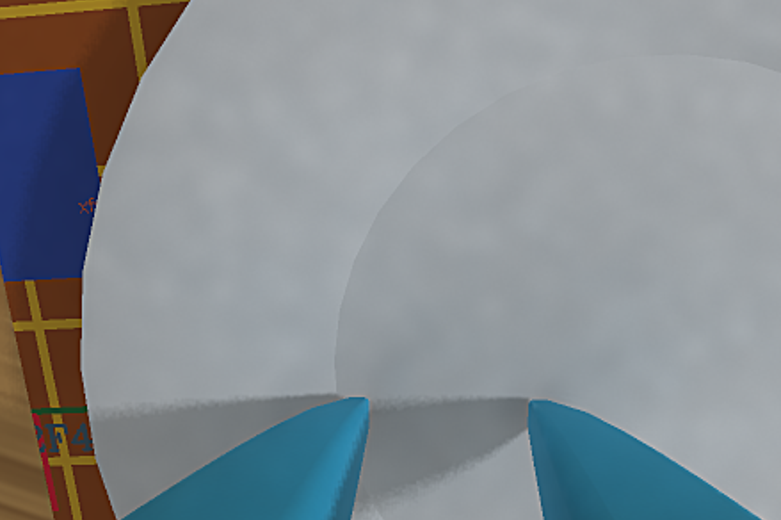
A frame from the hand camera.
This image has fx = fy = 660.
The plate at 559,173 lies to the gripper's right.
The side-to-side move that centers the gripper on point 34,289 is 9.5 centimetres left.
Along the gripper's pointing direction, point 29,143 lies ahead of the fingertips by 1.1 centimetres.
